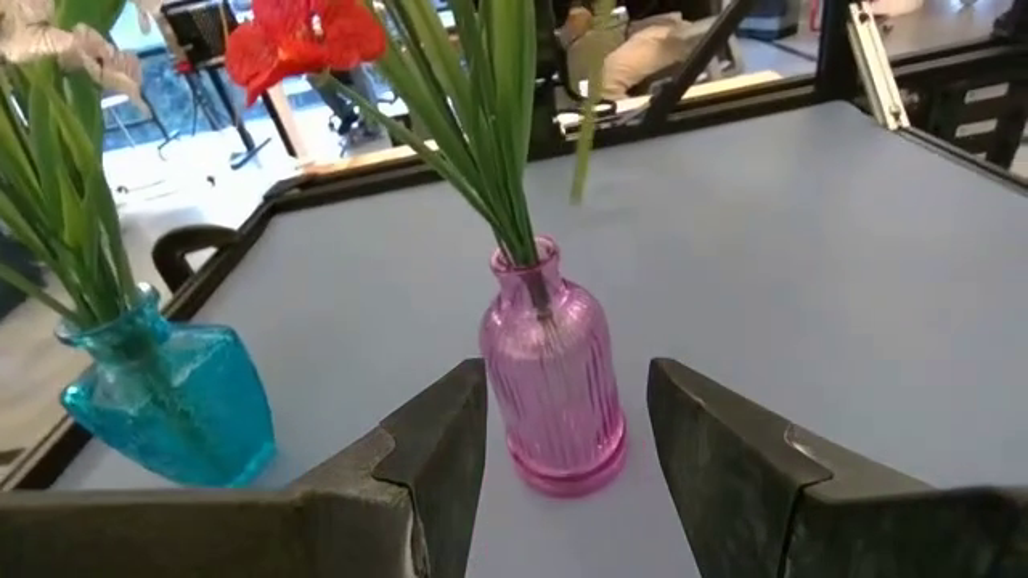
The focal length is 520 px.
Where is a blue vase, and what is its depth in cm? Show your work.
Location: (161, 394)
Endpoints: (65, 334), (275, 443)
Size in pixels = √((275 - 65)² + (443 - 334)²) = 237 px
Actual size ≈ 12.8 cm
Depth = focal length × actual size / size in pixels = 520 × 12.8 / 237 = 28.1 cm
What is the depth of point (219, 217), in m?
3.069
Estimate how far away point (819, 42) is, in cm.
61.4
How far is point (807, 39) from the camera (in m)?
3.791
